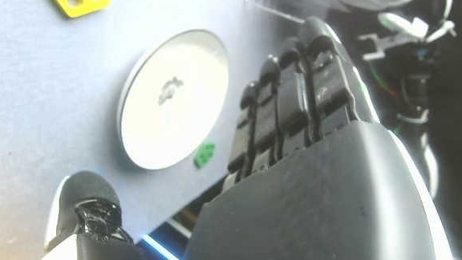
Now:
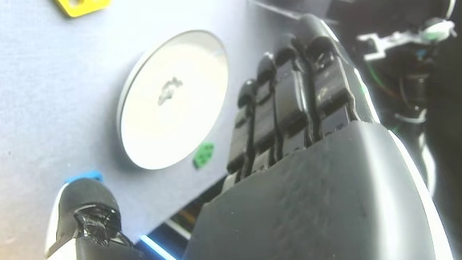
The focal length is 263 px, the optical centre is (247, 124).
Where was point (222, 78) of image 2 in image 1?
[222, 77]
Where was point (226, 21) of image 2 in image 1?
[226, 20]
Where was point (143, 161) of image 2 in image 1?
[144, 161]
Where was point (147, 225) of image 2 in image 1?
[148, 224]
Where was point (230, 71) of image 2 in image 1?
[230, 71]
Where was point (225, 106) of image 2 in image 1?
[226, 106]
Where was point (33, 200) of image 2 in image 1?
[34, 200]
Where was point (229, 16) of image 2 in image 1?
[229, 15]
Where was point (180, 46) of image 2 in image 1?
[179, 45]
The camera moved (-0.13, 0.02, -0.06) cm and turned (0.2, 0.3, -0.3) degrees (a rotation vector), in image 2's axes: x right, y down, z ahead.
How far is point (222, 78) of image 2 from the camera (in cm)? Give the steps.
Match in image 1: (222, 77)
Lens distortion: small
With the camera's turn undone = (222, 77) rotated by (-0.2, -0.3, 0.3) degrees = (221, 78)
Shift in x = 221 − 222 = -1 px, too small to triangulate
Estimated depth ≈ 38.0 cm
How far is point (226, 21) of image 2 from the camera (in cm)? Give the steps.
Match in image 1: (226, 20)
Lens distortion: small
With the camera's turn undone = (226, 20) rotated by (-0.2, -0.3, 0.3) degrees = (225, 21)
Shift in x = 225 − 226 = -1 px, too small to triangulate
Estimated depth ≈ 39.1 cm
